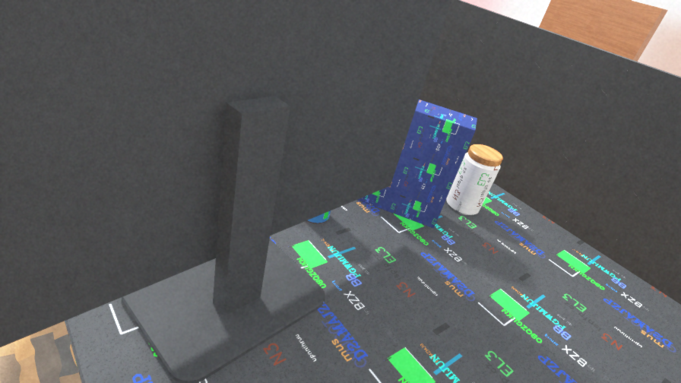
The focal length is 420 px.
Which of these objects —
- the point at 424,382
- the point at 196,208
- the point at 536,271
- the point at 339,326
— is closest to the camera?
the point at 196,208

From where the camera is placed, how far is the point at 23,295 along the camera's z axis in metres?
0.339

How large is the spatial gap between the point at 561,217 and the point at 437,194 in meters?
0.552

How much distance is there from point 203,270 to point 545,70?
96.4 centimetres

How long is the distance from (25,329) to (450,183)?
60.7 centimetres

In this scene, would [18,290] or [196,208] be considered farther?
[196,208]

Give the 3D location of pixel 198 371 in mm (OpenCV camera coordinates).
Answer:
(-152, 192, 446)

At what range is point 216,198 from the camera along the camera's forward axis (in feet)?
1.429

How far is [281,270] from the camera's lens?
59.6 cm

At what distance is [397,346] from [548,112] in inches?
32.27

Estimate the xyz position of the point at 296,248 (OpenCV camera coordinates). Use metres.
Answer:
(-0.069, 0.089, 0.656)

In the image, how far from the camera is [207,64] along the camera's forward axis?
34.7 centimetres

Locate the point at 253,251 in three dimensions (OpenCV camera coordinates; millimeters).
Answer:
(-101, 69, 483)

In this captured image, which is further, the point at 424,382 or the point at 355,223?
the point at 355,223

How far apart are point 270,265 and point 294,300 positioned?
70 mm

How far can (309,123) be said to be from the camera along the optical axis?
0.477 m

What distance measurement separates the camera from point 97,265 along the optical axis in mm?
374

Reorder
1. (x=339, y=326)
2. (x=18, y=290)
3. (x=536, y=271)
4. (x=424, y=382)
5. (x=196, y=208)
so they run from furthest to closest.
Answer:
(x=536, y=271), (x=339, y=326), (x=424, y=382), (x=196, y=208), (x=18, y=290)

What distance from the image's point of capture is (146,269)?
16.44 inches

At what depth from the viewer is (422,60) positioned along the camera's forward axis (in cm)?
57.5

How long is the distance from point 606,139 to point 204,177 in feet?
3.166

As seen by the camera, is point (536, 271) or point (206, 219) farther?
point (536, 271)

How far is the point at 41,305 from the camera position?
355mm
